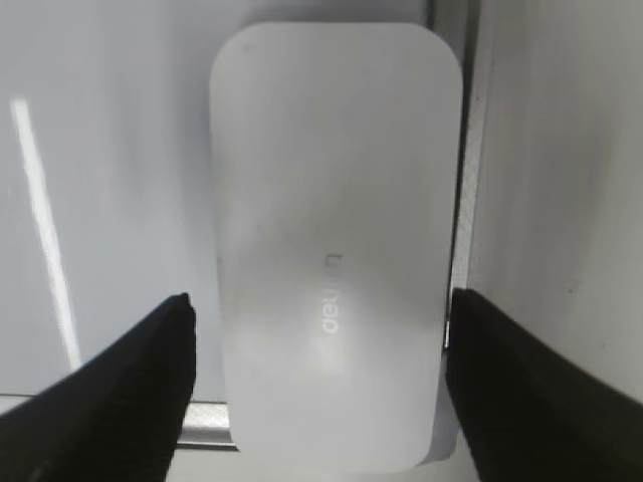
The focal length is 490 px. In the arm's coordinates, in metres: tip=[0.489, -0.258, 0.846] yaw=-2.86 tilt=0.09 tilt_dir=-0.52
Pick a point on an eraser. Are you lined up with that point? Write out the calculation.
Eraser: pixel (337, 242)
Spot straight below the gripper: (320, 302)
Offset right in the picture ~ 0.004 m
Offset up in the picture ~ 0.018 m
Picture right, in the arm's axes = (cos(yaw), sin(yaw)) = (cos(-2.86), sin(-2.86)) = (-0.961, -0.278)
Picture up, in the arm's axes = (-sin(yaw), cos(yaw)) = (0.278, -0.961)
Move = offset right * picture right + offset up * picture up = 0.004 * (-0.961, -0.278) + 0.018 * (0.278, -0.961) = (0.001, -0.018) m
Target = tip + move = (0.489, -0.258) + (0.001, -0.018) = (0.490, -0.276) m
Length of the move = sqrt(0.001**2 + (-0.018)**2) = 0.018 m
Lined up (within 0.02 m)? 0.018 < 0.02, so yes
